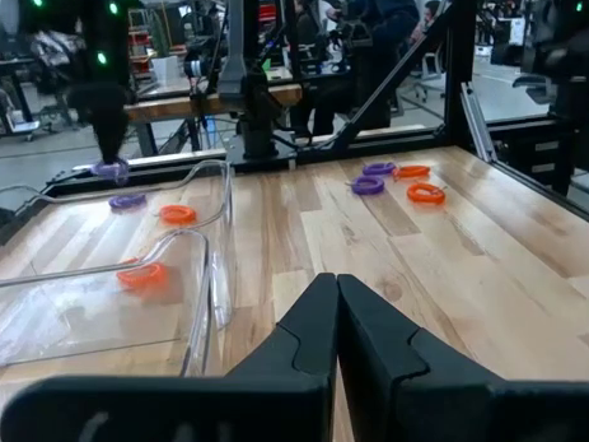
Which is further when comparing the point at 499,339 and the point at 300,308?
the point at 499,339

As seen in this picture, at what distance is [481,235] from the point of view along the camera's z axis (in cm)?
45.1

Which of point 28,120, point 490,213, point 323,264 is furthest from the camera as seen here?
point 28,120

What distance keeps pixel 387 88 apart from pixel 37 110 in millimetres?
4338

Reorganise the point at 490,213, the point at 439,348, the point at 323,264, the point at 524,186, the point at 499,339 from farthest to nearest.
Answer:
the point at 524,186 → the point at 490,213 → the point at 323,264 → the point at 499,339 → the point at 439,348

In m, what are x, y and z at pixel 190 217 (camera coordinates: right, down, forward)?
(-0.147, -0.005, 0.586)

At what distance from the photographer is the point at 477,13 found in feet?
2.21

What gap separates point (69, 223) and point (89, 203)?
7.9 centimetres

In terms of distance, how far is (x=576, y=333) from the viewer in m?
0.30

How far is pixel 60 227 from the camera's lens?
0.62m

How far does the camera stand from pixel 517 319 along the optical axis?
0.32 m

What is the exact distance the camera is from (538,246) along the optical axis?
0.42 metres

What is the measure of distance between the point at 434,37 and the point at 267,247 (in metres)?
0.48

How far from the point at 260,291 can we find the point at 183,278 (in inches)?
3.59

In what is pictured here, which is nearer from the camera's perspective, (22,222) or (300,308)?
(300,308)

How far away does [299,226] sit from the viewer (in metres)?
0.52

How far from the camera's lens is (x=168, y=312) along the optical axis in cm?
38.5

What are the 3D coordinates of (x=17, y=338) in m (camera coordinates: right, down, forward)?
(-0.250, 0.106, 0.374)

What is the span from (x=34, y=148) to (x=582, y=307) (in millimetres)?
4440

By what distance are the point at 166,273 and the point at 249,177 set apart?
29.9cm

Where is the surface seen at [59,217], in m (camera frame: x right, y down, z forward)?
(-0.368, -0.006, 0.651)

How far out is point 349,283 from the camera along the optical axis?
9.9cm
